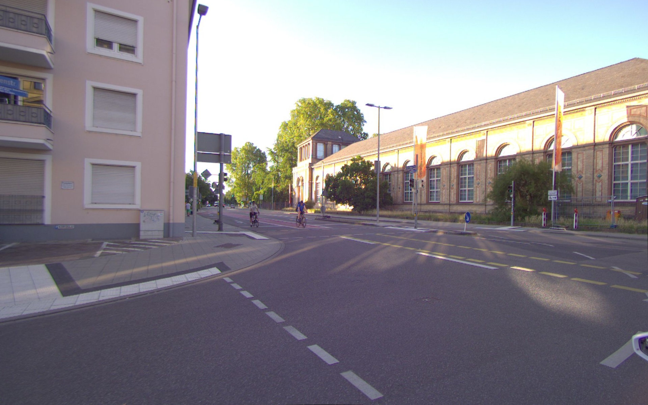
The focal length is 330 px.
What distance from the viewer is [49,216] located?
11.4 metres

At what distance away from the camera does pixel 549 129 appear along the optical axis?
29.9 meters

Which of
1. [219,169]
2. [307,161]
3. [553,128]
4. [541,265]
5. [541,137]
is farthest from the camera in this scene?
[307,161]

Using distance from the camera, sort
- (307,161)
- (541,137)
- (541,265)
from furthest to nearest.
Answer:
(307,161) → (541,137) → (541,265)

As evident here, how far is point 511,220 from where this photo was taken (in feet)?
88.2

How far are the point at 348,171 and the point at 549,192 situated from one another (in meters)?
28.8

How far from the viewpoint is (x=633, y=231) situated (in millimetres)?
19606

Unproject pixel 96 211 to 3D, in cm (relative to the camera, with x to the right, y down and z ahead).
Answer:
(-835, 21, 1203)

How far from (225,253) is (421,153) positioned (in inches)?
1244

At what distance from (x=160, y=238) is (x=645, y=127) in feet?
106

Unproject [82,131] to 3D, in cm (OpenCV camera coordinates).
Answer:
(-866, -251, 1178)

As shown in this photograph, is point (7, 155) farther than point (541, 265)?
Yes

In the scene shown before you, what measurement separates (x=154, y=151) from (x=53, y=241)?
4.38 metres

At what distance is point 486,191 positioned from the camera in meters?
29.7

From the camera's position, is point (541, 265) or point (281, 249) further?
point (281, 249)

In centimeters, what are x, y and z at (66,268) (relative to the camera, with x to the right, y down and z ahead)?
(-556, 130, 711)

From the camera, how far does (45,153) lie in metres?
11.3

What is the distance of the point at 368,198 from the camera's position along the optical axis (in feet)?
152

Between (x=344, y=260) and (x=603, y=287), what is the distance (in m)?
5.48

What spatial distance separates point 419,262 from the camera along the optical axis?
8.81m

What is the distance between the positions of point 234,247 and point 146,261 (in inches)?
128

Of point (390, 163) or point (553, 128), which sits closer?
point (553, 128)

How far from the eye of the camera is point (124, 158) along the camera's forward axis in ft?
40.8
